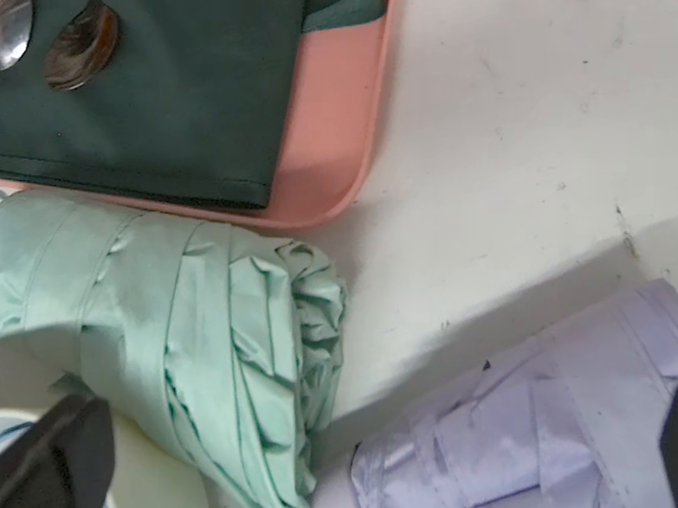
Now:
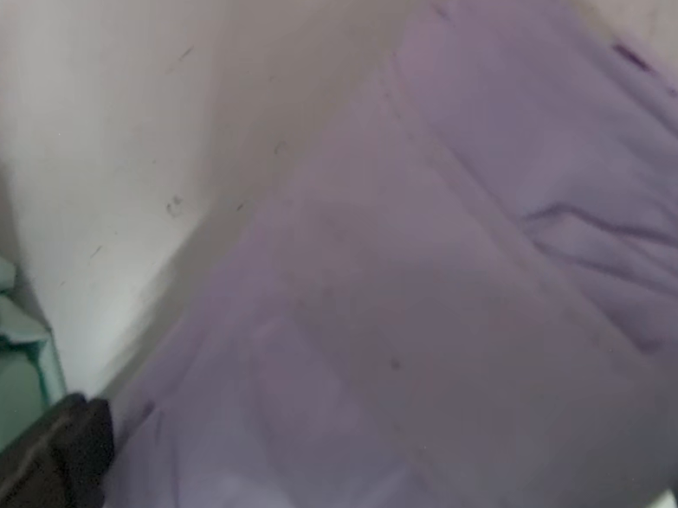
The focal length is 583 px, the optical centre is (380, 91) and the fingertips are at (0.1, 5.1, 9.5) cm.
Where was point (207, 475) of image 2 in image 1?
[493, 436]
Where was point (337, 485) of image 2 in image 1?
[556, 457]
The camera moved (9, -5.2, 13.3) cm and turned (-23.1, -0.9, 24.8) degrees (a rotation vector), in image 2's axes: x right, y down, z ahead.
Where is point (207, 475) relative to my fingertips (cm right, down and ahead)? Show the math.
Same point in image 1: (493, 436)
Lens distortion: small
With the camera's turn undone = (493, 436) rotated by (23.1, 0.9, -24.8) degrees = (561, 106)
Shift in y = 106 − 475 = -369 px
Pixels from centre = 106 − 91 = 15 px
Depth = (focal length × move down − pixels from centre × move ahead) ÷ shift = (583 × (-5.2) − 15 × 13.3) ÷ (-369) = (-3031.6 − 199.5) ÷ (-369) = -3231.1 ÷ (-369) = 8.8 cm
Right of the camera ≈ -2.6 cm
Down from the camera ≈ 5.4 cm
From the fingertips = (right, down, depth) − fingertips = (-2.6, 5.4, 8.8) − (0.1, 5.1, 9.5) = (-2.7, 0.3, -0.7) cm
Would closing now pinch that exact spot? maybe
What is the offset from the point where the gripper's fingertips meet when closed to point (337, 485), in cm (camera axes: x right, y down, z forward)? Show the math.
Same point in image 1: (556, 457)
Lens distortion: small
With the camera's turn undone = (556, 457) rotated by (23.1, 0.9, -24.8) degrees = (619, 99)
Shift in y = 99 − 485 = -386 px
Pixels from centre = 99 − 91 = 8 px
Depth = (focal length × move down − pixels from centre × move ahead) ÷ shift = (583 × (-5.2) − 8 × 13.3) ÷ (-386) = (-3031.6 − 106.4) ÷ (-386) = -3138 ÷ (-386) = 8.1 cm
Right of the camera ≈ -0.6 cm
Down from the camera ≈ 5.1 cm
From the fingertips = (right, down, depth) − fingertips = (-0.6, 5.1, 8.1) − (0.1, 5.1, 9.5) = (-0.7, 0.0, -1.4) cm
Would closing now pinch that exact spot? yes
